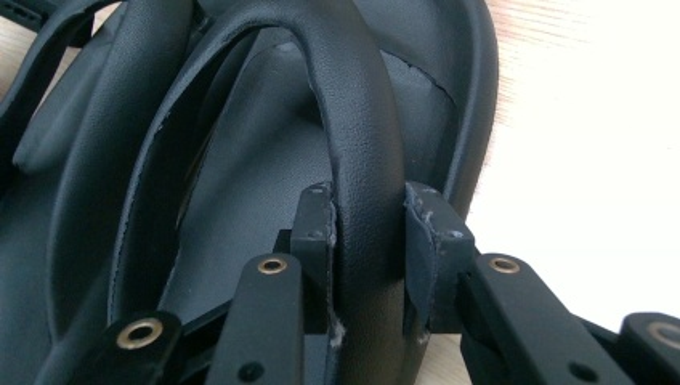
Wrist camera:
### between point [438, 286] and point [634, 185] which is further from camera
point [634, 185]

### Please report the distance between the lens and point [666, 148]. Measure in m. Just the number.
0.121

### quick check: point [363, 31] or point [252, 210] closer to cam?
point [363, 31]

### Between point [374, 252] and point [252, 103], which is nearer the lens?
point [374, 252]

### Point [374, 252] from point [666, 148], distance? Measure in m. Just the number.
0.115

